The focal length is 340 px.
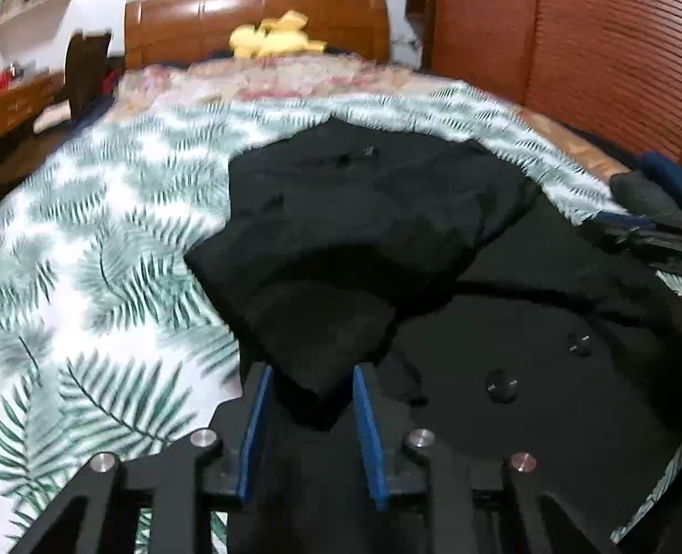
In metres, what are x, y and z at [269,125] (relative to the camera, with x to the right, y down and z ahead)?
(-0.139, -0.305, 0.624)

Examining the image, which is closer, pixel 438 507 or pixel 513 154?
pixel 438 507

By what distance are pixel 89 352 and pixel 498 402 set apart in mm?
283

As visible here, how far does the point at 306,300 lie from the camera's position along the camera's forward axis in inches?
6.86

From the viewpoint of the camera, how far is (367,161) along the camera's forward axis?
47.5 cm

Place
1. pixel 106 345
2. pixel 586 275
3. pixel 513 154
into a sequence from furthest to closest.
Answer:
pixel 513 154 > pixel 586 275 > pixel 106 345

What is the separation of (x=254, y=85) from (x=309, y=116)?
573 millimetres

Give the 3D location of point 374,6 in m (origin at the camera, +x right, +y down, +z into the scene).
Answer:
(0.227, -1.558, 1.509)

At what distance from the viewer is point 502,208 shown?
35.5 cm

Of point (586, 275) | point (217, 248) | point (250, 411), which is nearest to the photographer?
point (250, 411)

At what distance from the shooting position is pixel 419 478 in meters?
0.066

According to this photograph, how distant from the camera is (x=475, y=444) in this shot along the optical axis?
0.156 meters

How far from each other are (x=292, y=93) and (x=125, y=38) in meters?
1.181

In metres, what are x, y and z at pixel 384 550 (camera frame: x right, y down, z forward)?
(0.021, 0.116, 0.110)

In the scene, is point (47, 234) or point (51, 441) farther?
point (47, 234)

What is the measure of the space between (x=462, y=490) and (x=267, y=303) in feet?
0.414

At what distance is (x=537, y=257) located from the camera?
304mm

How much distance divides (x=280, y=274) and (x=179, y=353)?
100 millimetres

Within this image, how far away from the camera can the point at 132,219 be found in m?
0.331

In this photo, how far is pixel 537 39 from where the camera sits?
2.720 ft

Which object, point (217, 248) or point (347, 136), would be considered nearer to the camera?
point (217, 248)

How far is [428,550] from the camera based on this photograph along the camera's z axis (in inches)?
1.76

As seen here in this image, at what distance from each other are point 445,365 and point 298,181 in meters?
0.247
